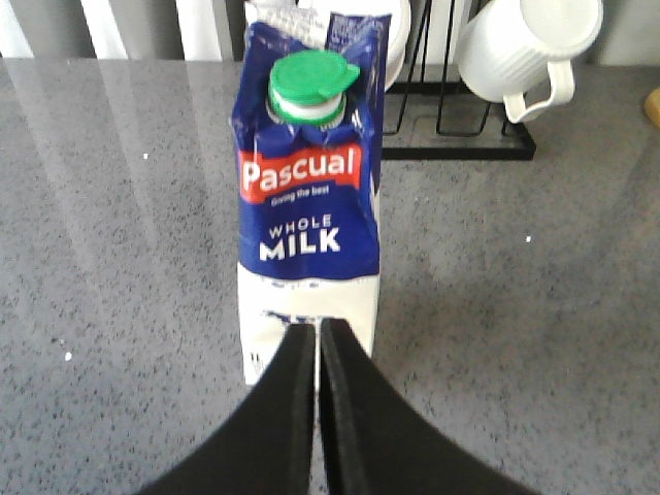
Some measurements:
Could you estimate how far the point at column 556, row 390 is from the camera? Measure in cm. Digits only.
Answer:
31.0
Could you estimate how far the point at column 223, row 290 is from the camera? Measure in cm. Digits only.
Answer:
36.3
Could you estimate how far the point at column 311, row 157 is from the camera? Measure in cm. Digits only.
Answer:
20.0
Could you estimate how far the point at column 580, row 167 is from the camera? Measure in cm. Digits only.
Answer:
48.2
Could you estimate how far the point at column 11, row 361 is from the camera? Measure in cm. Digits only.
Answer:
31.8
